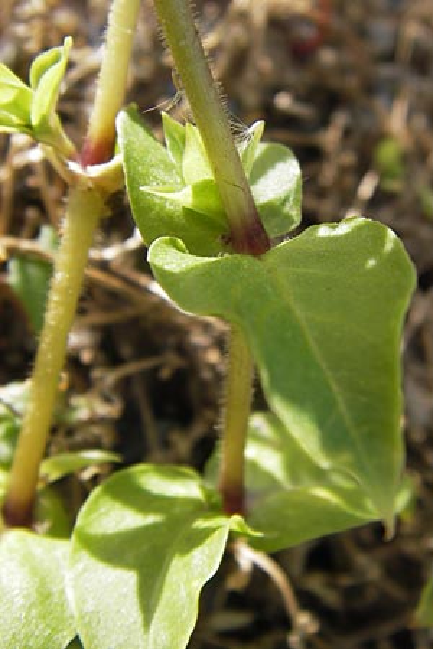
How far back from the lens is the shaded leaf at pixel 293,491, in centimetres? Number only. 10.9
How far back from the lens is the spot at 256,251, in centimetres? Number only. 9.1
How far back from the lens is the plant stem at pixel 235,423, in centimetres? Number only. 9.8
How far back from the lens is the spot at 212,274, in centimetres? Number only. 8.5
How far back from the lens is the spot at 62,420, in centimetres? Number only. 11.7
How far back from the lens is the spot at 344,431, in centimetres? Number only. 7.8
